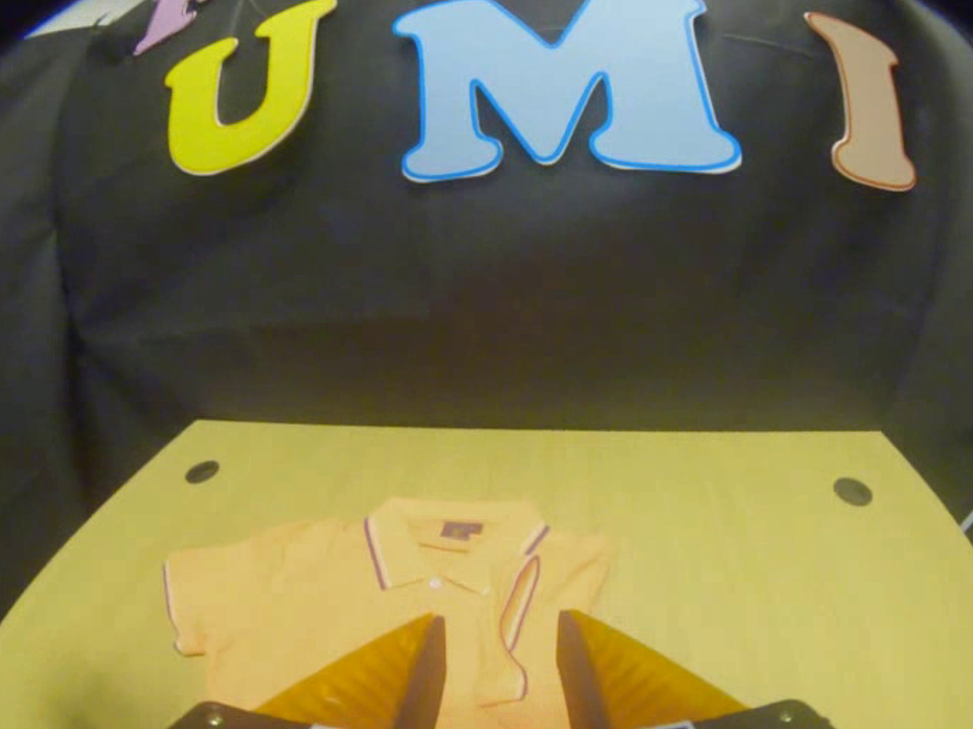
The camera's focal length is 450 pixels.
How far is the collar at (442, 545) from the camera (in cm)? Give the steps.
Real size ≈ 15.8 cm
Edges: (368, 544), (533, 548)
Size in the image = √((533 - 368)² + (548 - 544)²) = 165 px
Depth = focal length · real size / size in the image = 450 · 15.8 / 165 = 43.1 cm
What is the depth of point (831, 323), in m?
0.447
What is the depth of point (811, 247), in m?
0.396
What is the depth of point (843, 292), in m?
0.418
